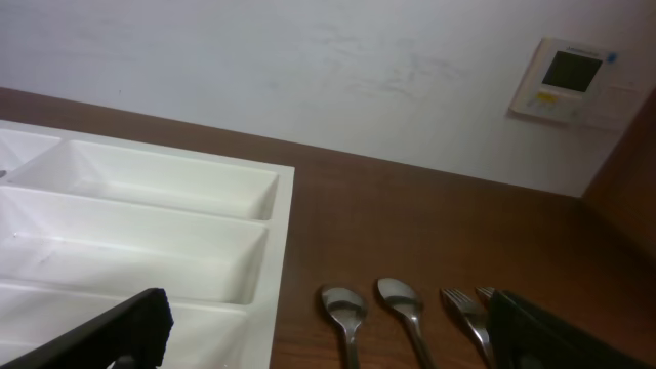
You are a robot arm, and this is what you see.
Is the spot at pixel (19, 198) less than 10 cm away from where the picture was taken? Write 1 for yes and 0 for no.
0

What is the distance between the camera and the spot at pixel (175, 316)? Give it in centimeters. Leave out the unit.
22.6

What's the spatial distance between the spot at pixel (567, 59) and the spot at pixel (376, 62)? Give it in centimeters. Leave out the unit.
31.3

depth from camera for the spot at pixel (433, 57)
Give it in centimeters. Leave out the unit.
55.1

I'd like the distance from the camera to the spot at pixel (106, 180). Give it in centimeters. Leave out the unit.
39.8

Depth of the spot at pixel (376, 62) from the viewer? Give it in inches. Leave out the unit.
21.9

